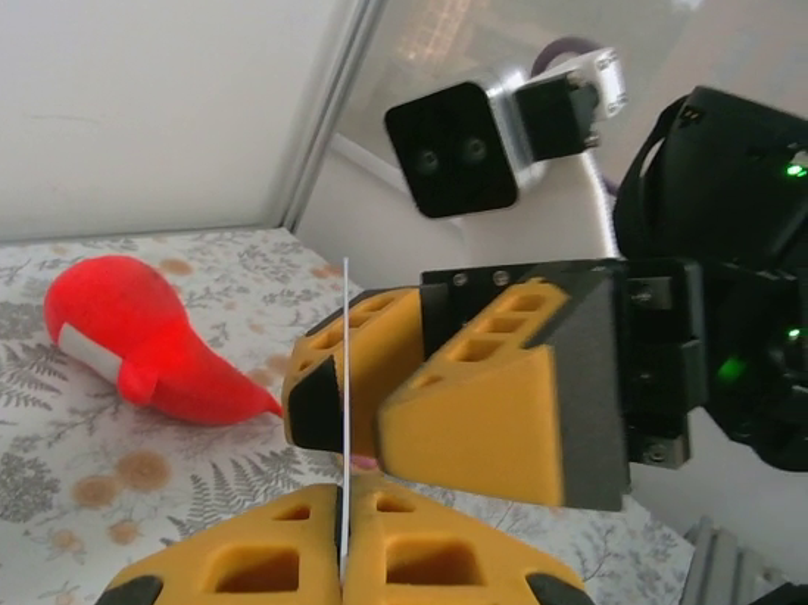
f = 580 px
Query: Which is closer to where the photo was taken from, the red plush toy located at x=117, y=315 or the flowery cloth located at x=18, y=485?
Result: the flowery cloth
